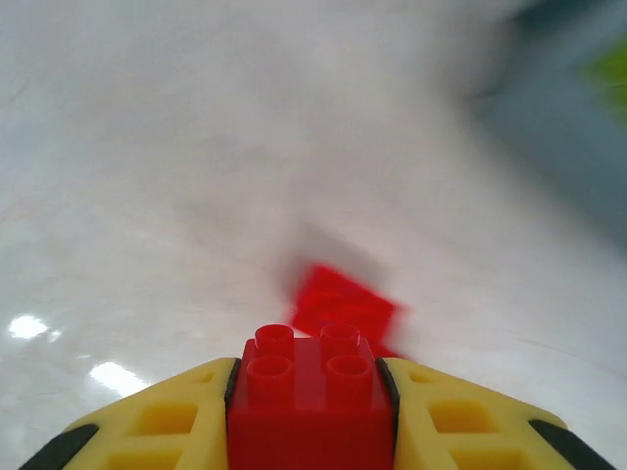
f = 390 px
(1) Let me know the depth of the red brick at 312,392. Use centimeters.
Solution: The distance from the camera to the red brick at 312,392 is 7.5 cm.
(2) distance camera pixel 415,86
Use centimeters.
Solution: The distance between the lens and pixel 415,86 is 19.9 cm.
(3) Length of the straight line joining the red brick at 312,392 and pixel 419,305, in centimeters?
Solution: The estimated distance from pixel 419,305 to the red brick at 312,392 is 14.3 cm.
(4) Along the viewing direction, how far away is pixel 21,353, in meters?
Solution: Pixel 21,353 sits 0.160 m from the camera.
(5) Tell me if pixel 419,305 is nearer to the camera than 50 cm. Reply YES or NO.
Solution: YES.
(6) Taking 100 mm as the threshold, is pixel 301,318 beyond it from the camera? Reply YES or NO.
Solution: YES.
